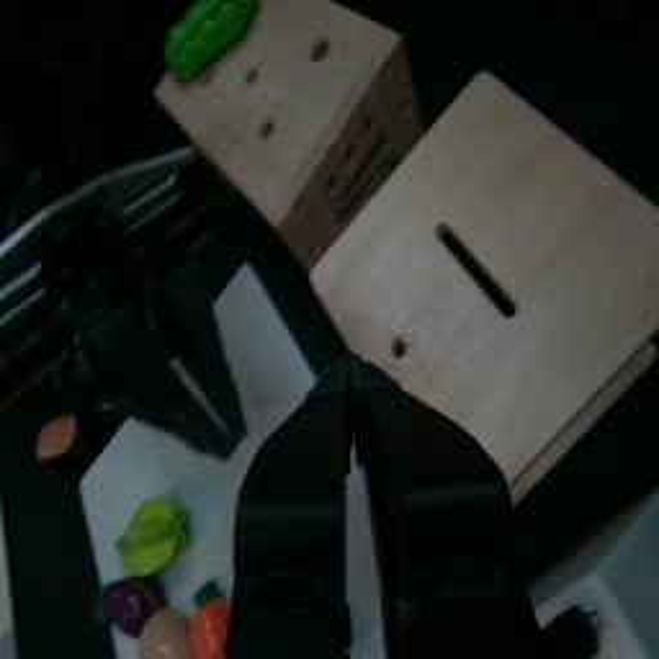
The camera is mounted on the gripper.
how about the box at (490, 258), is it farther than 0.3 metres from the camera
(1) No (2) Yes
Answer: 1
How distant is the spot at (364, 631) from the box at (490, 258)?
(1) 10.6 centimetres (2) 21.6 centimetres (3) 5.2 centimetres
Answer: 2
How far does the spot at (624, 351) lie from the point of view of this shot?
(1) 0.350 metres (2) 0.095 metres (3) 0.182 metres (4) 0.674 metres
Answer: 3
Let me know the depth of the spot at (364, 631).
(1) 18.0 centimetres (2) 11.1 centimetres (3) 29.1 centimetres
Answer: 3
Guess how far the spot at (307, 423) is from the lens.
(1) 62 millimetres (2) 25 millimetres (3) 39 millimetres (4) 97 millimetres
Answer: 4
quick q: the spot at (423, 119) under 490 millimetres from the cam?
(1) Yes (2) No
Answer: 1
